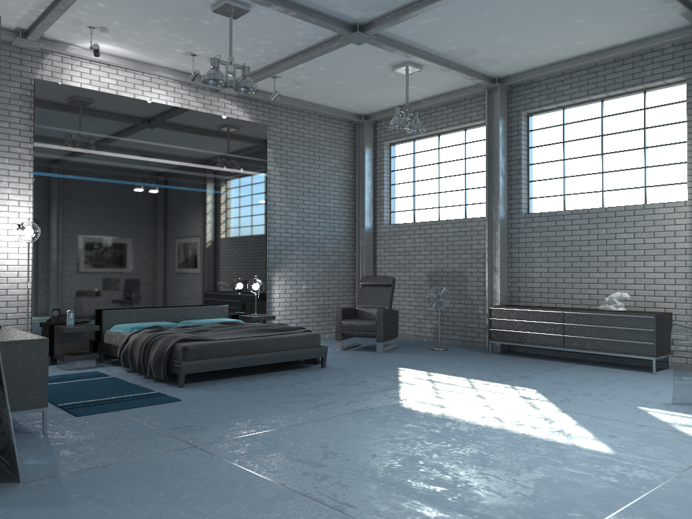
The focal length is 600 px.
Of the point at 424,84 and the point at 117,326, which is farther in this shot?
the point at 424,84

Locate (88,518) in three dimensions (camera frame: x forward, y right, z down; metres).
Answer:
(2.81, -1.21, 1.22)

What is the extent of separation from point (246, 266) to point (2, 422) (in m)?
5.89

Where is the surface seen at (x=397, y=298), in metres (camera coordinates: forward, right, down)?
(10.52, 0.91, 0.68)

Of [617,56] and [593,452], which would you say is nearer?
[593,452]

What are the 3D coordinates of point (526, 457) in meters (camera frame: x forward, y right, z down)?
(3.75, 1.13, 1.24)

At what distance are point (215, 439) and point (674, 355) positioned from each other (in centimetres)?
402

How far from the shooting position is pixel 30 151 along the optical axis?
7358 millimetres

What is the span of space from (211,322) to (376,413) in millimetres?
3834

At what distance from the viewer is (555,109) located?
8.53m

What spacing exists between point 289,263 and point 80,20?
471cm

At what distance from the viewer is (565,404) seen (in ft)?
17.3

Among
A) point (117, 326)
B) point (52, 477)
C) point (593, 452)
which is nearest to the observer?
point (52, 477)

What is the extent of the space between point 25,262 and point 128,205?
1441mm

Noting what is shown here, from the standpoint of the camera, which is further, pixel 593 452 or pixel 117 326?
pixel 117 326

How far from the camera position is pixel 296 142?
398 inches

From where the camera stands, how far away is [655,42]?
719cm

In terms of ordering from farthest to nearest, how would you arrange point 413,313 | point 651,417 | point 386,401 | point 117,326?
1. point 413,313
2. point 117,326
3. point 386,401
4. point 651,417

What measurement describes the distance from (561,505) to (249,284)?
6.60 meters

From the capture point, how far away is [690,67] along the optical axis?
7091mm

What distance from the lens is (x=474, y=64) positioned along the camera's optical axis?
26.9 feet

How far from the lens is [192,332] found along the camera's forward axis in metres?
6.82

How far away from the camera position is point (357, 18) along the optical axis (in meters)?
6.72
